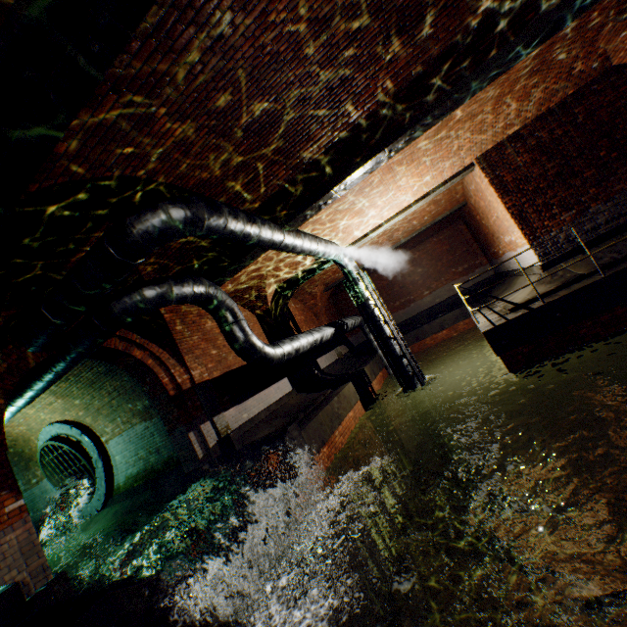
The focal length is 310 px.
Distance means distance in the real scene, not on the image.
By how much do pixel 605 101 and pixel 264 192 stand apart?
9624mm

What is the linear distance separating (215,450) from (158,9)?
8.23 meters

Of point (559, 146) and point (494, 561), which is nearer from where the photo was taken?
point (494, 561)

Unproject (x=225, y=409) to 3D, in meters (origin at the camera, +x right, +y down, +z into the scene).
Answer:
(-2.56, 2.79, 9.14)

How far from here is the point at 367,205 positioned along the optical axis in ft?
31.7

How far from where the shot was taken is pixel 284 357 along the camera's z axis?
8062 millimetres

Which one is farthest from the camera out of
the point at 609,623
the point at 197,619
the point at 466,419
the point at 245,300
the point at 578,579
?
the point at 466,419

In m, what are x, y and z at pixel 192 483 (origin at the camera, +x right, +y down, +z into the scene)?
(-3.00, 4.22, 7.79)

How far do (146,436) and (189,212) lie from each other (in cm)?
778

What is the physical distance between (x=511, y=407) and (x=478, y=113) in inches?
469

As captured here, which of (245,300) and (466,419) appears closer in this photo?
(245,300)

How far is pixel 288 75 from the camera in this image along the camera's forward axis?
4.01m

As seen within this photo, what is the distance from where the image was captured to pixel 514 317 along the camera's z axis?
7.62 meters

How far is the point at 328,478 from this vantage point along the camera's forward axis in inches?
289

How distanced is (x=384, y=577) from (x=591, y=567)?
4.30 meters

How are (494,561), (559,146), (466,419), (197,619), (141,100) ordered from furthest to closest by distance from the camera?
(466,419), (559,146), (494,561), (197,619), (141,100)

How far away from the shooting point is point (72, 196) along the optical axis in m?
3.84

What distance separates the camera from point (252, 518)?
5582 millimetres

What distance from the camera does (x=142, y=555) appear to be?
5.56 meters

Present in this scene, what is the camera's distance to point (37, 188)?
3.40 metres

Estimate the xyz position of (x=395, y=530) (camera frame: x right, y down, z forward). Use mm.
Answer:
(2373, 6295, 9094)

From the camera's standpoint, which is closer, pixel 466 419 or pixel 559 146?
pixel 559 146

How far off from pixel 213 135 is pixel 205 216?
44.4 inches
